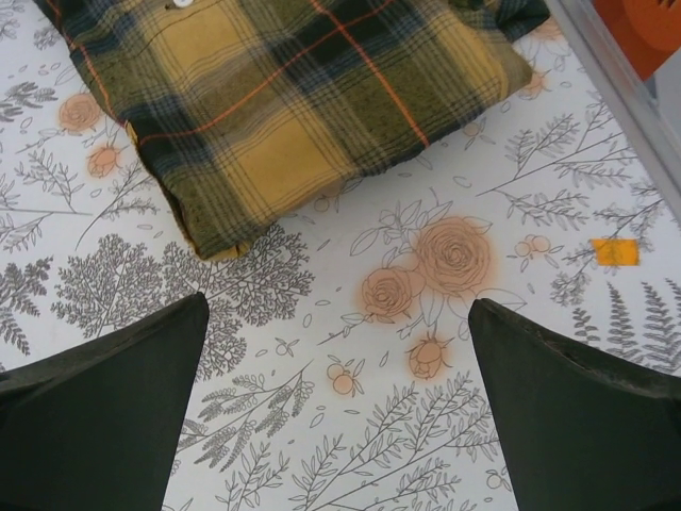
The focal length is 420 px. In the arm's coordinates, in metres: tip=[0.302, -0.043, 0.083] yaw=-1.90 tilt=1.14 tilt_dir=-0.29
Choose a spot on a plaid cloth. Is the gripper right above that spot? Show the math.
Plaid cloth: at (287, 96)
Spot straight below the gripper: (349, 328)
Offset right in the image ≈ -0.031 m
Offset up in the image ≈ 0.116 m
Image right, in the arm's axes = (cos(yaw), sin(yaw)) = (cos(-1.90), sin(-1.90)) = (-0.323, -0.946)
Image up, in the arm's axes = (-sin(yaw), cos(yaw)) = (0.946, -0.323)
Move = offset right · image right + offset up · image up = -0.031 · (-0.323, -0.946) + 0.116 · (0.946, -0.323) = (0.120, -0.008) m
New position = tip + move = (0.302, -0.043) + (0.120, -0.008) = (0.422, -0.051) m
Length of the move = √(0.120² + (-0.008)²) = 0.120 m
Lined up (within 0.02 m)? 0.120 ≥ 0.02, so no
